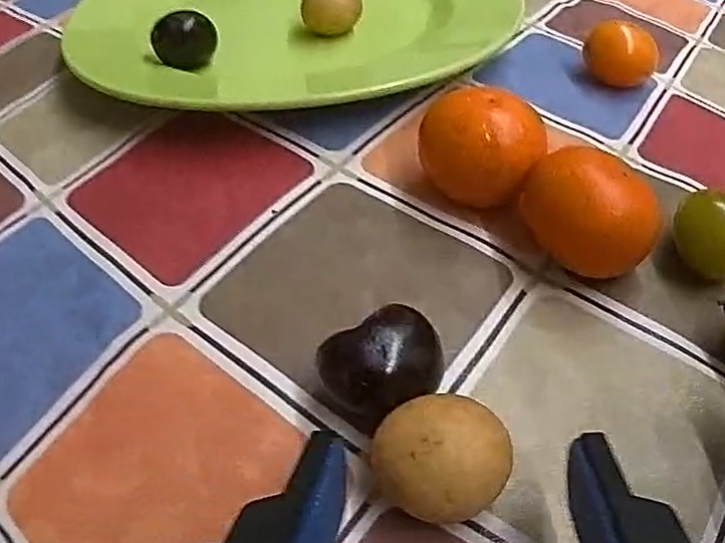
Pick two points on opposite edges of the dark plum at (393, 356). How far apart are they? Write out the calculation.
True span ≈ 2.8 cm
Endpoints: (330, 399), (434, 329)
Span in the image = √((434 − 330)² + (399 − 329)²) = 125 px
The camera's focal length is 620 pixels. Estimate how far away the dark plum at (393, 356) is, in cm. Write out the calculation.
Depth = focal length × true span ÷ span in the image = 620 × 2.8 ÷ 125 = 13.9 cm
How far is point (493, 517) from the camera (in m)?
0.133
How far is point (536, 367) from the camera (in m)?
0.161
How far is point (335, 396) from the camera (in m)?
0.136
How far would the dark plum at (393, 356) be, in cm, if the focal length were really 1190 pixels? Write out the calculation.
Depth = focal length × true span ÷ span in the image = 1190 × 2.8 ÷ 125 = 26.7 cm
